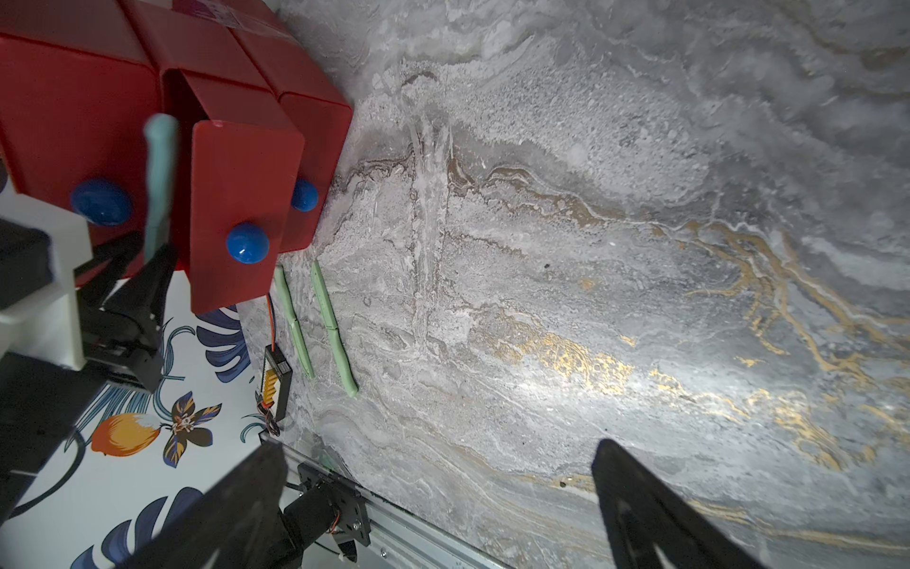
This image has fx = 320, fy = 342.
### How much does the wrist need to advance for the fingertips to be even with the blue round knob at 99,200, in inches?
6.0

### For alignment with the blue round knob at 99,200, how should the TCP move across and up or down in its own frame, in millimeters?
left: 236 and up: 35

